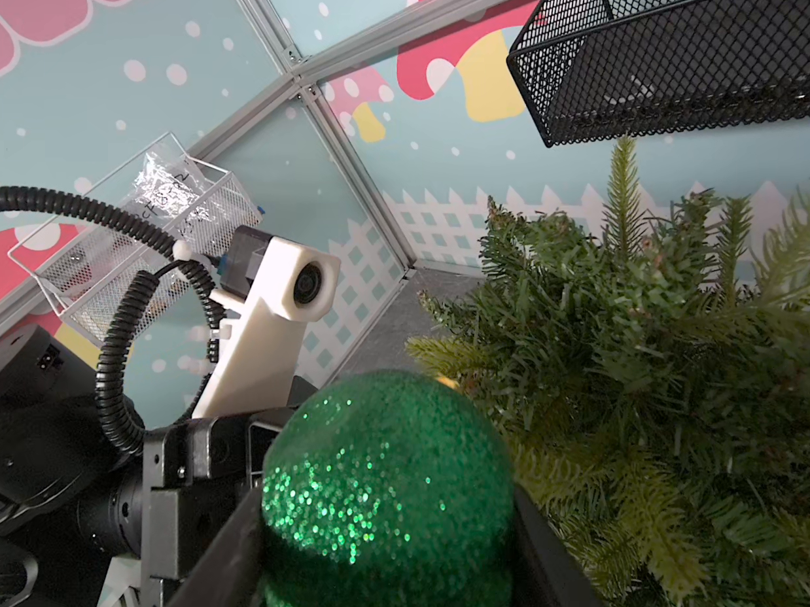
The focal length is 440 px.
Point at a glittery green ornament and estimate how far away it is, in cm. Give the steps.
Location: (385, 490)
Endpoints: (266, 523), (511, 523)
Size in pixels = 511 - 266 = 245 px
Real size ≈ 4.4 cm
Distance from the camera = focal length * real size / size in pixels = 440 * 4.4 / 245 = 7.9 cm
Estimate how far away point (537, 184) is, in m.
0.631
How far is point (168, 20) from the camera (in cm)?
65.3
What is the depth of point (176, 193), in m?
0.597
